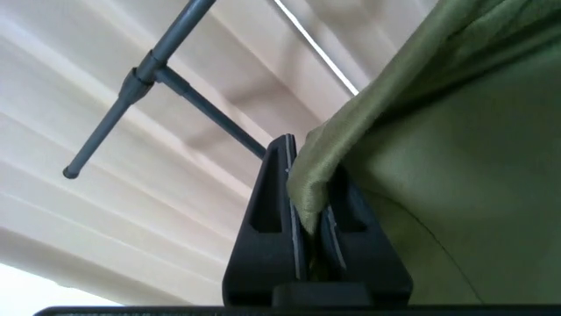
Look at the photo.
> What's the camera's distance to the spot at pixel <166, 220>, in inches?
37.5
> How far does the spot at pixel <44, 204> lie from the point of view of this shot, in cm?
87.3
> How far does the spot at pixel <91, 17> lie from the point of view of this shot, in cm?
54.6
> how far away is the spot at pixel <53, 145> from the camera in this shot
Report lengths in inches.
29.4
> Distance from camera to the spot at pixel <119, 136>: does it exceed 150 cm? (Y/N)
N
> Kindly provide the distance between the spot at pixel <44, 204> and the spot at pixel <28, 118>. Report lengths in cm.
32.0
